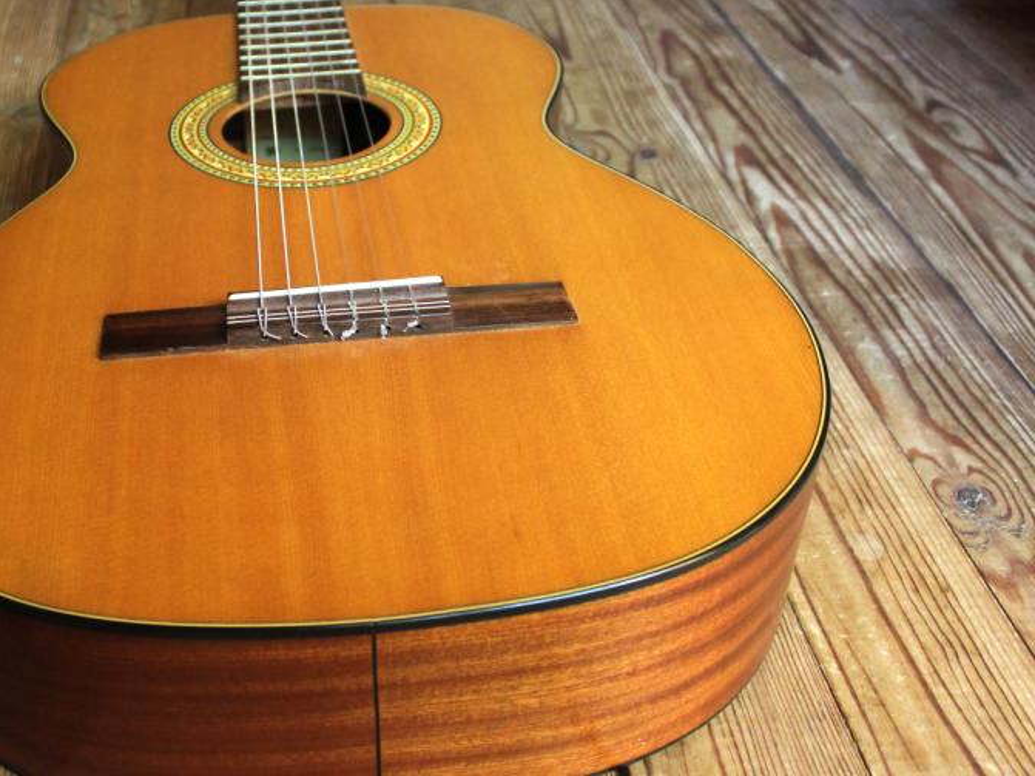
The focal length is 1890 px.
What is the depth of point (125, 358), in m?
0.761
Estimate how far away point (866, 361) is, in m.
0.936
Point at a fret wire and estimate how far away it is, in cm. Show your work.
Location: (300, 73)
Edges: (246, 74), (360, 73)
Size in pixels = √((360 − 246)² + (74 − 73)²) = 114 px
True size ≈ 5.7 cm
Depth = focal length × true size ÷ size in pixels = 1890 × 5.7 ÷ 114 = 94.5 cm
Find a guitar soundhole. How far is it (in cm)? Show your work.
Location: (309, 128)
Edges: (222, 133), (391, 122)
Size in pixels = √((391 − 222)² + (133 − 122)²) = 169 px
True size ≈ 8.4 cm
Depth = focal length × true size ÷ size in pixels = 1890 × 8.4 ÷ 169 = 93.9 cm
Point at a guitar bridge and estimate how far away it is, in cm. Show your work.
Location: (335, 318)
Edges: (99, 337), (566, 300)
Size in pixels = √((566 − 99)² + (337 − 300)²) = 468 px
True size ≈ 19.1 cm
Depth = focal length × true size ÷ size in pixels = 1890 × 19.1 ÷ 468 = 77.1 cm
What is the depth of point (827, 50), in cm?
120.7
